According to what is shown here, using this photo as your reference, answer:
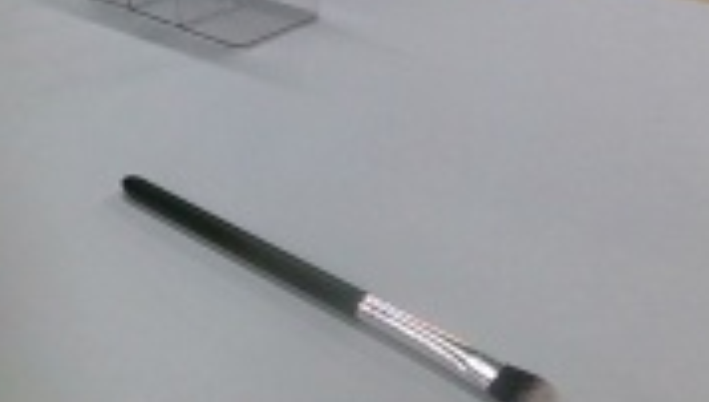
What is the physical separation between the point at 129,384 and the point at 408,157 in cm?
13.4

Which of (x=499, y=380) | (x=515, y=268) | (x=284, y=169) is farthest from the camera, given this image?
(x=284, y=169)

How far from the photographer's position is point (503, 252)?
0.855ft

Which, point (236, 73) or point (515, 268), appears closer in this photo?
point (515, 268)

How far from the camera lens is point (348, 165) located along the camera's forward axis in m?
0.303

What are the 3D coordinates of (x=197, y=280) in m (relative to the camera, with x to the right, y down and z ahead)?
(-0.046, 0.022, 0.249)

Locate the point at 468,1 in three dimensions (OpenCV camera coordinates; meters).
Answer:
(0.057, -0.102, 0.442)

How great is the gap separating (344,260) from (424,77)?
131mm

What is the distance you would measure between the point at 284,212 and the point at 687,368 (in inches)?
4.78

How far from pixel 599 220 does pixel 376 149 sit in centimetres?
8.0

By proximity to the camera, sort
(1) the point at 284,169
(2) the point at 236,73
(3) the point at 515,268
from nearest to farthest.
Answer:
(3) the point at 515,268, (1) the point at 284,169, (2) the point at 236,73

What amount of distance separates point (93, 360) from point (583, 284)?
133 mm

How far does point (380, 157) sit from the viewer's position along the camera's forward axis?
0.309m

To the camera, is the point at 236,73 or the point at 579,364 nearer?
the point at 579,364

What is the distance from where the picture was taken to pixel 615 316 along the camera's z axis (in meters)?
0.237

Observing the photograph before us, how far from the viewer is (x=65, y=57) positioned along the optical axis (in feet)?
1.265

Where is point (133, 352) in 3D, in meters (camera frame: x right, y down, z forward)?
(-0.057, 0.039, 0.224)

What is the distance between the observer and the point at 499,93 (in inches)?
13.85

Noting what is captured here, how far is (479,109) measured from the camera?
341mm

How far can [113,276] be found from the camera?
0.250 meters

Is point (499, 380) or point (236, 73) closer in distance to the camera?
point (499, 380)

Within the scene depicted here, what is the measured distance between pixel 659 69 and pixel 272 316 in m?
0.218

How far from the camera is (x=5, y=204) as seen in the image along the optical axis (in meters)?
0.282
